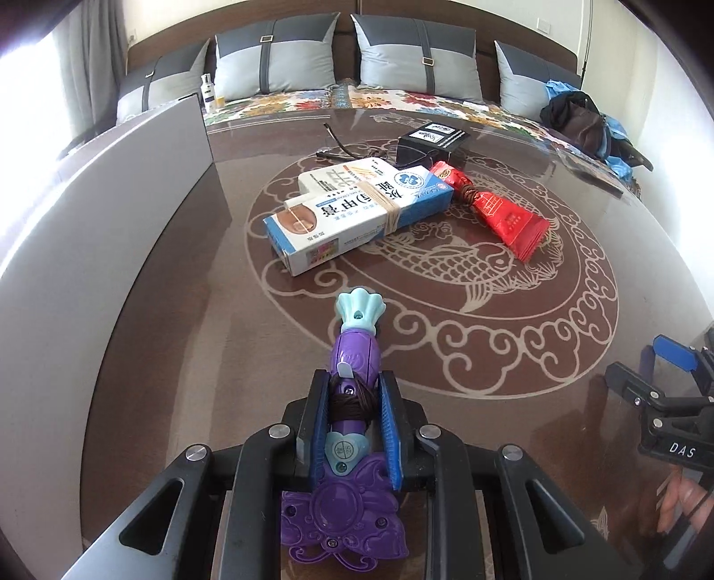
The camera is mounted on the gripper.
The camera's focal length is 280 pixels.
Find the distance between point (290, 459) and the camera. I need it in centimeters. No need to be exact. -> Approx. 7 centimeters
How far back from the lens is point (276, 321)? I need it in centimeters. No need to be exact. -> Approx. 15 centimeters
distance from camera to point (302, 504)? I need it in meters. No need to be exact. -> Approx. 0.08 meters
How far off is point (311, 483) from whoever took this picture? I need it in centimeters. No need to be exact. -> Approx. 6 centimeters
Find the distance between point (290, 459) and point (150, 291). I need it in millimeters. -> Approx. 168 millimeters
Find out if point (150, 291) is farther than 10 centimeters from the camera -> Yes
